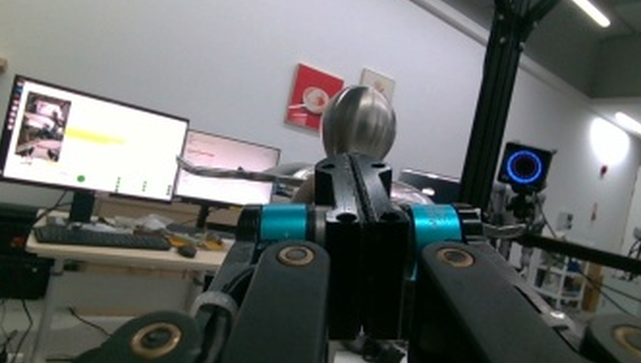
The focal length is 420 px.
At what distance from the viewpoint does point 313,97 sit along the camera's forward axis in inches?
135.41

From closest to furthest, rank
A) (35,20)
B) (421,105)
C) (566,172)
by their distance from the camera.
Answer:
(35,20) → (421,105) → (566,172)

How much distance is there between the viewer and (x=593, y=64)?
17.914 feet

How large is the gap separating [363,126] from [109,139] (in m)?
1.60

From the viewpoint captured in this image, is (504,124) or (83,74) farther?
(83,74)

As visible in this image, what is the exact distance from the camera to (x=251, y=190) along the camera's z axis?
1975 mm

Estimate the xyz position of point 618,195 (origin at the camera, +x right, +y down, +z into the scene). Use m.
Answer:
(4.153, 0.200, 5.912)

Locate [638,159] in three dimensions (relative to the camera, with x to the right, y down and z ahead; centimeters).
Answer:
(450.3, -31.8, 601.4)

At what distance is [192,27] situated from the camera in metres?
2.82

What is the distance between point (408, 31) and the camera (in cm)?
383.6

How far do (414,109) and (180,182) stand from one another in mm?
2713

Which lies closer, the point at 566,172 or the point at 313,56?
the point at 313,56

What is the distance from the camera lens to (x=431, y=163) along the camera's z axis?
4126 mm

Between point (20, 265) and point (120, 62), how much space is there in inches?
52.37

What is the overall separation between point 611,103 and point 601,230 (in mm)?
1735

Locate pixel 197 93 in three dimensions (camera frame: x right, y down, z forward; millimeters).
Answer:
(-861, -617, 2901)

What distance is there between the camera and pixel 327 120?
0.17 m

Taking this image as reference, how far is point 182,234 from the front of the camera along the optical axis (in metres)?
1.75

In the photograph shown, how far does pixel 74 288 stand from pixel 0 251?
961 mm

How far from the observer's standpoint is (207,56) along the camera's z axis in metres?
2.91

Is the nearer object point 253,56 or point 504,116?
point 504,116

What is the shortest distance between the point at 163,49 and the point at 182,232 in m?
1.54

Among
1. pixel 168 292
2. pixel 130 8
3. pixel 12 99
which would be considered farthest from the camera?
pixel 130 8
